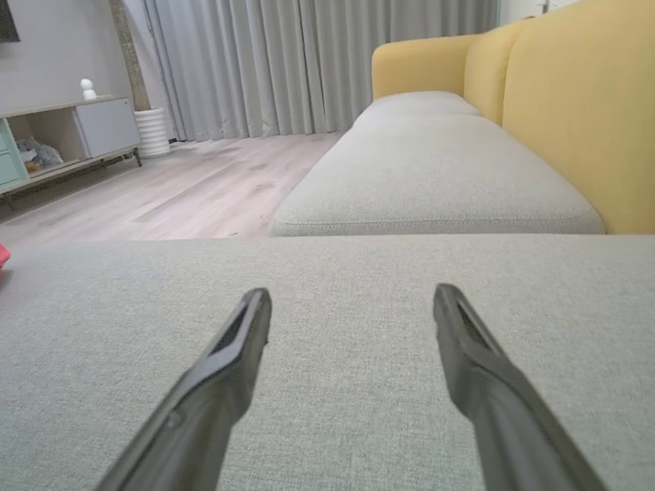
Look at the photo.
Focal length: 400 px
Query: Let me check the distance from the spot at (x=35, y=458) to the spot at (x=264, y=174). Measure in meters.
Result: 2.357
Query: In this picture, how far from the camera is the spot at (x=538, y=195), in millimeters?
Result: 648
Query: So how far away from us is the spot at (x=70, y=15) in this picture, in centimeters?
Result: 290.6
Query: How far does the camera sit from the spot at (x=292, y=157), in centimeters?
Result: 284.6
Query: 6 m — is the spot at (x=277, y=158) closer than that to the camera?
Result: Yes.
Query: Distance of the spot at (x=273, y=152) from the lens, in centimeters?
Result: 314.2
